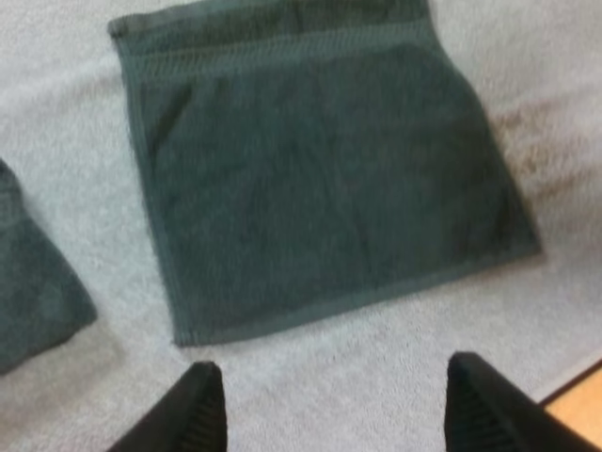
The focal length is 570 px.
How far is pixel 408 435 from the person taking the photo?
39.8cm

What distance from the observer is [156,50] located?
1.509 feet

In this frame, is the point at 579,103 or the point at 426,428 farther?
the point at 579,103

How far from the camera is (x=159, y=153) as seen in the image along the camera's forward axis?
431 mm

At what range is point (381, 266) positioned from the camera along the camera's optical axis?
0.434m

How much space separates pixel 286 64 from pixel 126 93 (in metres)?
0.130

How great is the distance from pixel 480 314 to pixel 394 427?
0.358 feet

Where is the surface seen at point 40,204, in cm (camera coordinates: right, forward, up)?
(-19.1, 40.5, 2.2)

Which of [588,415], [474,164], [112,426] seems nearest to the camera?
[112,426]

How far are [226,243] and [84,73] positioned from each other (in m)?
0.173

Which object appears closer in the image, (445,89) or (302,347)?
(302,347)

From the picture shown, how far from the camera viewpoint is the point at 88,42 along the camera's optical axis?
1.481ft

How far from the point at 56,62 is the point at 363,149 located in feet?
0.806

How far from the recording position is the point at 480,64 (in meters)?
0.515

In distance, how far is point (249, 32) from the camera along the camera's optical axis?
1.576ft

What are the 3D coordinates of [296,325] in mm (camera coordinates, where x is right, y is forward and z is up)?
(-12, 409, -64)

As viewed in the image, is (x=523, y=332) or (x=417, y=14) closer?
(x=523, y=332)

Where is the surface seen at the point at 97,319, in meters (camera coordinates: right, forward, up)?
(-0.145, 0.386, -0.056)

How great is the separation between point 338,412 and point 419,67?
0.298 meters

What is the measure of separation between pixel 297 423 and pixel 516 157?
28.5 centimetres

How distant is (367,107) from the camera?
0.478 metres

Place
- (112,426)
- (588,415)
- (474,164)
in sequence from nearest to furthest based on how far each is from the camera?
(112,426) → (588,415) → (474,164)

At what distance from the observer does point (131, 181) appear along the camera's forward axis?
0.422 meters
